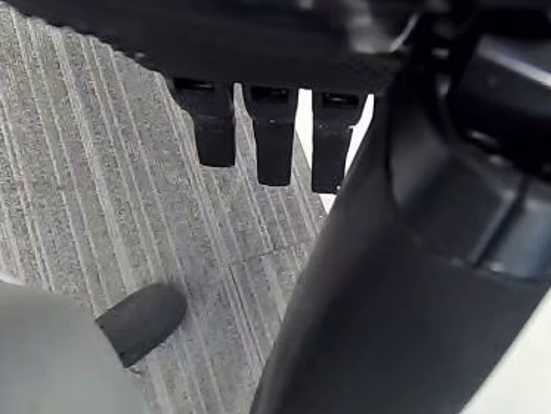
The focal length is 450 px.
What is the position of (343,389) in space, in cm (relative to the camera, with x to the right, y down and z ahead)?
(1.0, 2.6, 6.4)

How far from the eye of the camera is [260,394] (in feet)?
0.264

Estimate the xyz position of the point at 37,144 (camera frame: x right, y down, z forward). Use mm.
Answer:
(-308, -84, 649)

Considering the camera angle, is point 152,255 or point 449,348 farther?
point 152,255

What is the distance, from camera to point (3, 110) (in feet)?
2.145

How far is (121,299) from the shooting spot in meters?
0.627

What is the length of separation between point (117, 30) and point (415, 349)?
0.058 m

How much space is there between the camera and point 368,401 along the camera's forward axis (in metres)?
0.064

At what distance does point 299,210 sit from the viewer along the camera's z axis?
2.268 ft

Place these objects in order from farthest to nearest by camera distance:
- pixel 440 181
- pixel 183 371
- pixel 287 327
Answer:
pixel 183 371 > pixel 287 327 > pixel 440 181

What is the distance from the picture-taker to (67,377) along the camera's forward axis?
166mm

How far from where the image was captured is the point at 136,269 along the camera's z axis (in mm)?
638

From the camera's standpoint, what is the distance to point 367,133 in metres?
0.060

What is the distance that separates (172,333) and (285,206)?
0.766 feet

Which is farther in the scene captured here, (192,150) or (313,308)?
(192,150)

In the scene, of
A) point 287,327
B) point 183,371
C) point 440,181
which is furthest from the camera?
point 183,371

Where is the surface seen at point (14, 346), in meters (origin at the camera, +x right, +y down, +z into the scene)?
(-0.083, 0.045, 0.162)

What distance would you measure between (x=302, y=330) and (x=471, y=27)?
0.046 meters

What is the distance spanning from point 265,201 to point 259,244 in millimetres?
66

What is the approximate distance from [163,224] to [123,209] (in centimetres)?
5.4

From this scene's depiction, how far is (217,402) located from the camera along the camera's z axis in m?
0.616

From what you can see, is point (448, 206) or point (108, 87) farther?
point (108, 87)

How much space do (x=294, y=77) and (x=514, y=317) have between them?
4.9 centimetres
